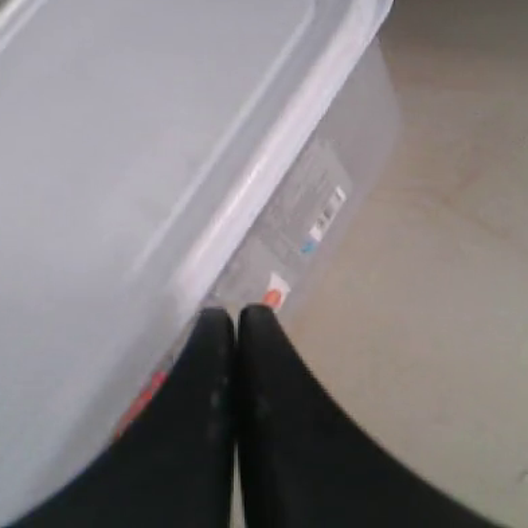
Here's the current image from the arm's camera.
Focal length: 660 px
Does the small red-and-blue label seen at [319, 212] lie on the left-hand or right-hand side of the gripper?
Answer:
right
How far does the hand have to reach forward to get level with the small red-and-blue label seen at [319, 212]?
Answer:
6.6 centimetres
